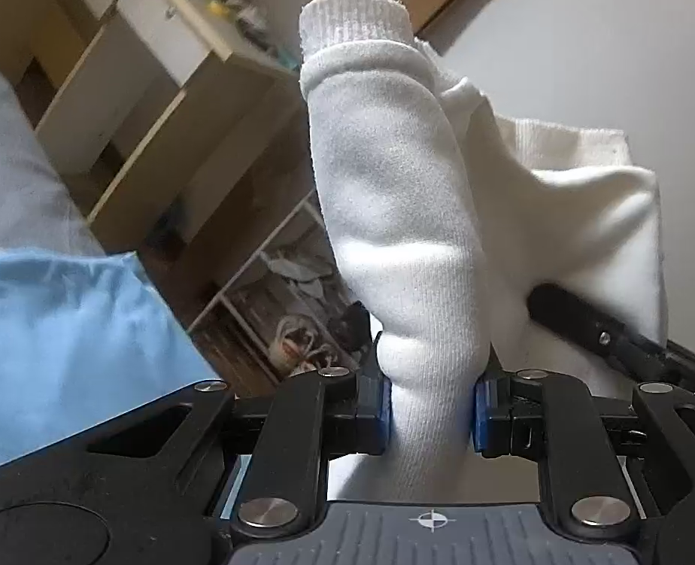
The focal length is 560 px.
(1) Could you estimate how far pixel [295, 357] is from the camera, in meters? Tell me briefly.
Solution: 1.452 m or so.
(2) Depth-wise, which is further back, pixel [47, 77] or the white sweatshirt near [396, 204]? Answer in a sentence.
Solution: I'd go with pixel [47, 77].
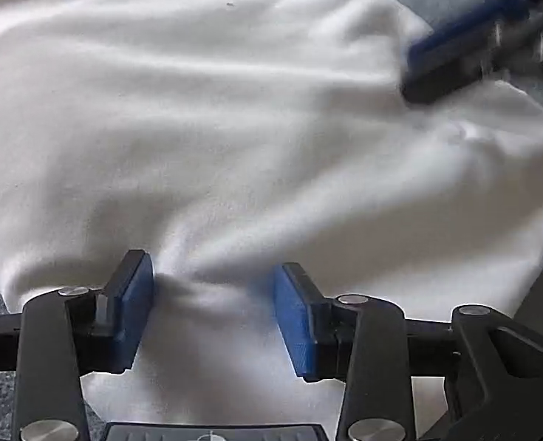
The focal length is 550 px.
(3) Could you estimate how far pixel [435, 337] is from the camera, in meters? Tell me briefly.
Solution: 0.100 m or so.
(4) Depth-wise, which is further back, pixel [434, 365] or pixel [156, 121]? Answer in a sentence.
Solution: I'd go with pixel [156, 121].
